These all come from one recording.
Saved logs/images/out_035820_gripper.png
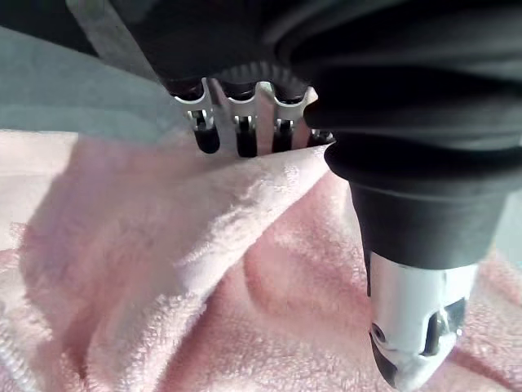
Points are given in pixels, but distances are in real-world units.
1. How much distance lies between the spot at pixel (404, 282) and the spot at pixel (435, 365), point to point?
approximately 2 in
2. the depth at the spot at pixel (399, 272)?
approximately 3 in
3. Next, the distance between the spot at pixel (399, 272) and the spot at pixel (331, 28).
approximately 3 in
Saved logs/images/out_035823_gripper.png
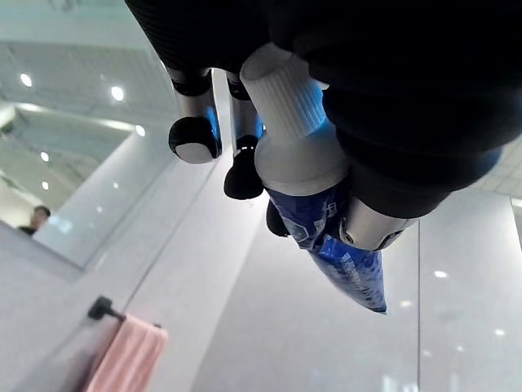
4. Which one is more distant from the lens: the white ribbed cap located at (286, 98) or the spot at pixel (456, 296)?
the spot at pixel (456, 296)
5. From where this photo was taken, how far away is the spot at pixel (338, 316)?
approximately 40 in
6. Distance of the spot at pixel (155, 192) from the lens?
approximately 38 in
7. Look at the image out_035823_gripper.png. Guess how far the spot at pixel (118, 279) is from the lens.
approximately 27 in
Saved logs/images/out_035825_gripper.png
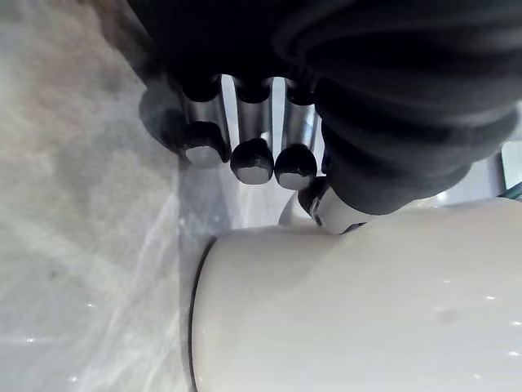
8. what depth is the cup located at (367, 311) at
approximately 4 in
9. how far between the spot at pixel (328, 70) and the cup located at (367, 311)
approximately 3 in
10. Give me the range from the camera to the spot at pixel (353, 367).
approximately 4 in
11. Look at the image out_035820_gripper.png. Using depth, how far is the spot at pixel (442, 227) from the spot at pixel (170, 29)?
approximately 4 in
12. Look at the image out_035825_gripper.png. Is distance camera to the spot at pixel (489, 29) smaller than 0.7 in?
no
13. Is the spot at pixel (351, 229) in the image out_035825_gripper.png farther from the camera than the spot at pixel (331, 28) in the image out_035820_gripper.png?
yes
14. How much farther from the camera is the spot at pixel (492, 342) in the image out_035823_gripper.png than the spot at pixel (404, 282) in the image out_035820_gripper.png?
33 in
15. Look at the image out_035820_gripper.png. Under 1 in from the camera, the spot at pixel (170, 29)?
no
